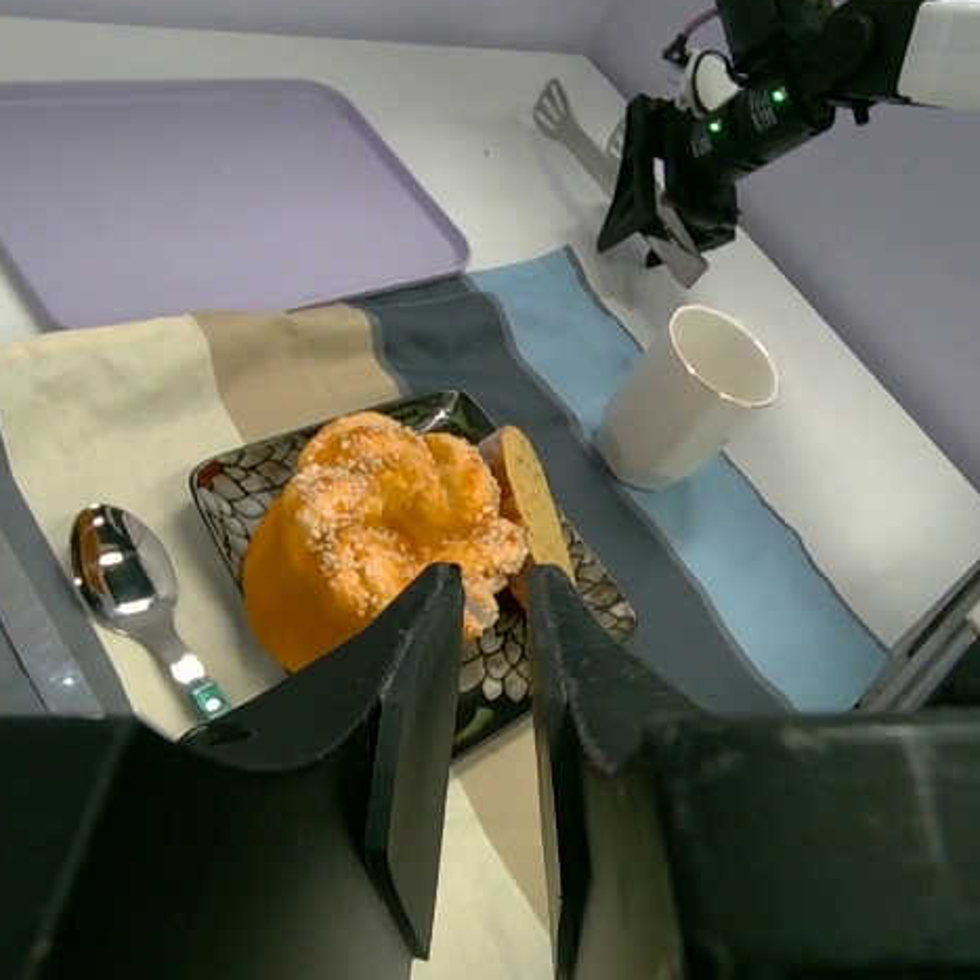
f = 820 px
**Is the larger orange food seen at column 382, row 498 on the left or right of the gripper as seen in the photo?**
Left.

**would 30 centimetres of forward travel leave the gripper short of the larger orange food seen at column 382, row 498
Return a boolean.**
False

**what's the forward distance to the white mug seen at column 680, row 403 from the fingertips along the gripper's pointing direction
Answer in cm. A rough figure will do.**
27 centimetres.

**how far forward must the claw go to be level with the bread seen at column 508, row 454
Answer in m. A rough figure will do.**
0.21 metres.

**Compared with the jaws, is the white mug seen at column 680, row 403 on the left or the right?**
Right.

